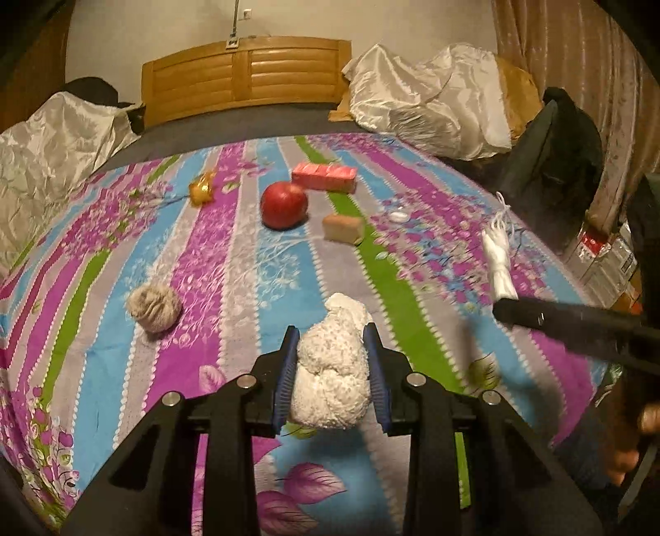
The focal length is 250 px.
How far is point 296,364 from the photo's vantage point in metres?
0.105

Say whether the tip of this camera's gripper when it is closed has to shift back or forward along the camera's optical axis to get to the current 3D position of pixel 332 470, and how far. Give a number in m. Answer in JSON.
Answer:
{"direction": "forward", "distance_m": 0.021}

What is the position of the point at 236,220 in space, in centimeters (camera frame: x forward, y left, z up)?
(40.5, 16.4, 9.0)

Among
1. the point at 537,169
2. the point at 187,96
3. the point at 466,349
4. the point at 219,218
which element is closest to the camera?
the point at 466,349

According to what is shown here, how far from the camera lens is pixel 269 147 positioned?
73.9 cm

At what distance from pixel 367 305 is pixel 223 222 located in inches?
11.03

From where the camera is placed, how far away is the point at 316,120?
42.79 inches

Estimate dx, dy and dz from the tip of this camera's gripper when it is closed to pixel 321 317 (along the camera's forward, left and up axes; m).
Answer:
(0.139, 0.012, -0.013)

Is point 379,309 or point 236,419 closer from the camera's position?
point 236,419

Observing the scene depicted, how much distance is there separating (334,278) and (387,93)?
1.304 metres

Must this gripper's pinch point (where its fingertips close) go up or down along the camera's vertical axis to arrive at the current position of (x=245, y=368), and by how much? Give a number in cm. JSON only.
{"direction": "down", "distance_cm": 5.5}

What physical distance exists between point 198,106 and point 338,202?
1.616 metres

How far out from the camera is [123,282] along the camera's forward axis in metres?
0.277

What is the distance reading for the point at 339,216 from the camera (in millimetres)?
363

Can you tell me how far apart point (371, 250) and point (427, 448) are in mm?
319

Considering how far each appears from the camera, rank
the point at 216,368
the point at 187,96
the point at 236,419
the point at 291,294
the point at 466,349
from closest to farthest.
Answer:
the point at 236,419, the point at 216,368, the point at 466,349, the point at 291,294, the point at 187,96

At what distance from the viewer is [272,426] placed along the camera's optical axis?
0.207 ft

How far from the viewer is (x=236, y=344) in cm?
23.4

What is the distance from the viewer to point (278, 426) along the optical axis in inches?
2.61

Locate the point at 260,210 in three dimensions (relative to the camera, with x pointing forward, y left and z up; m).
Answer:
(0.393, 0.118, 0.102)

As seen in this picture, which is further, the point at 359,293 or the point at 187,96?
the point at 187,96

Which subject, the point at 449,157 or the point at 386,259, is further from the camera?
the point at 449,157

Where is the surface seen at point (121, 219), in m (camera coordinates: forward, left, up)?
(0.405, 0.468, 0.117)

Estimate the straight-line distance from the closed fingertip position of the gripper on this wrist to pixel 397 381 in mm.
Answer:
56

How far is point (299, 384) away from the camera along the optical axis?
0.101 m

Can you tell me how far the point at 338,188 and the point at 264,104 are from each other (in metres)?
1.435

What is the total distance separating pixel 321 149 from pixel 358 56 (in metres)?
1.165
